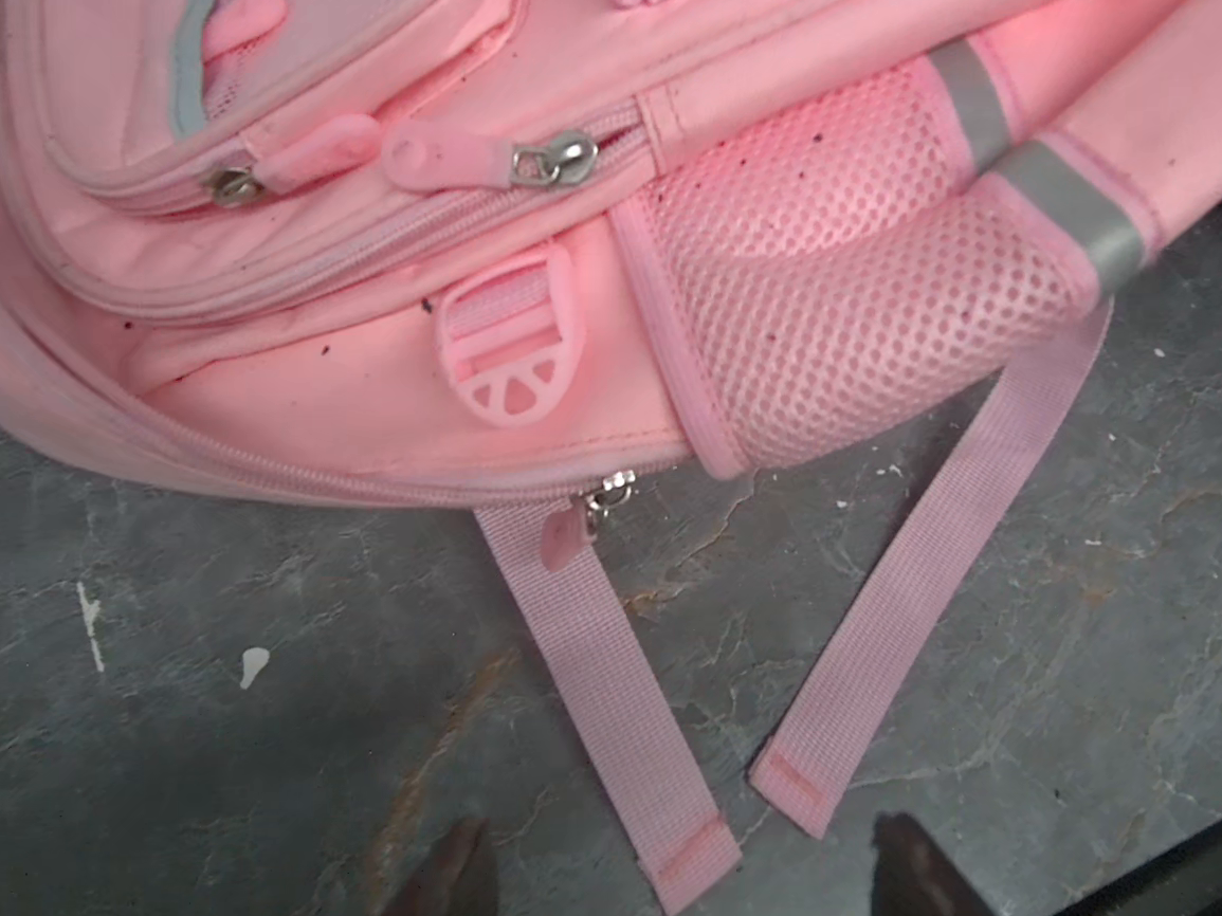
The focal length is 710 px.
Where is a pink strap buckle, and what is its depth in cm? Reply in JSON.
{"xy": [512, 328], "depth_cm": 14.6}
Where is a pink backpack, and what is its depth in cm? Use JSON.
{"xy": [491, 157], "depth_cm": 13.9}
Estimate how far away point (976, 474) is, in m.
0.275
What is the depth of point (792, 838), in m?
0.210
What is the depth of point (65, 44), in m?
0.168
